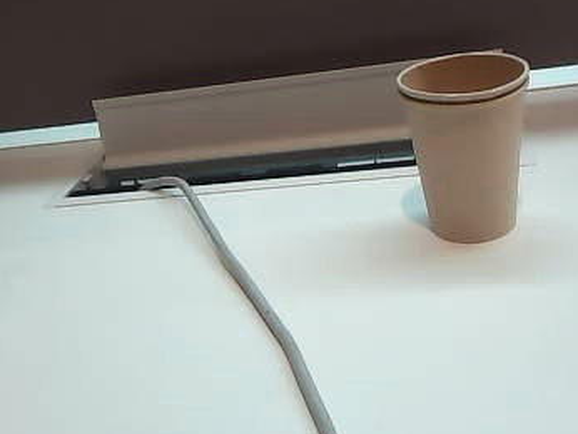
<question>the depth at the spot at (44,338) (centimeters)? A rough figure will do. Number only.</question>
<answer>46</answer>
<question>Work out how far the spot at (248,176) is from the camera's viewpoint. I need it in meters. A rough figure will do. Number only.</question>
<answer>0.63</answer>
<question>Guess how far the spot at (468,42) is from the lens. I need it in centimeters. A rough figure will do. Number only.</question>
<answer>66</answer>
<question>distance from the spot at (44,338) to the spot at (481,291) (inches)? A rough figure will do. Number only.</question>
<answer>10</answer>
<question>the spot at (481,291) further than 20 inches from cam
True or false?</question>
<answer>False.</answer>
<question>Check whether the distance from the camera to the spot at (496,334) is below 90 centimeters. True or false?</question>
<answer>True.</answer>
